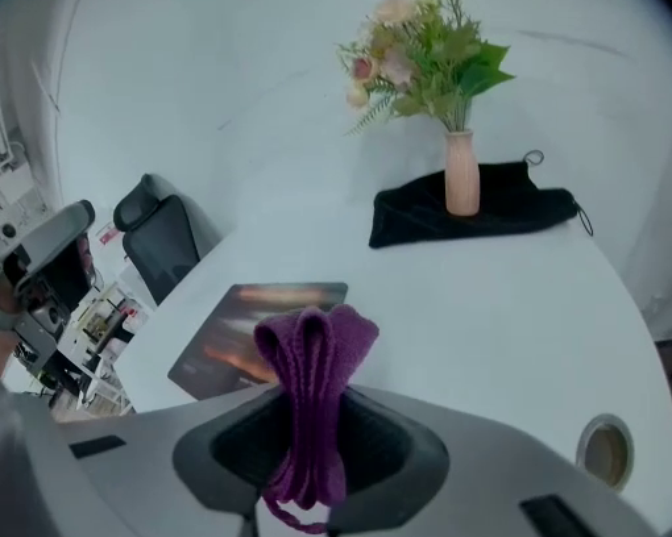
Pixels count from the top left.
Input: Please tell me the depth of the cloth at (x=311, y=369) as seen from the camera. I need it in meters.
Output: 0.090m
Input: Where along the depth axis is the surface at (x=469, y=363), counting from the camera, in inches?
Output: 5.7in
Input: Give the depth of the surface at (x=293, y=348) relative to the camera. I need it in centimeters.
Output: 9.3cm
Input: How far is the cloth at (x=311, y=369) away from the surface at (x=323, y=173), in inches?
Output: 19.6in
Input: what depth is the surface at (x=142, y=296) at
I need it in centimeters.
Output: 103.6cm
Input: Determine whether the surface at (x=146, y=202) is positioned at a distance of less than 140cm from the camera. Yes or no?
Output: yes
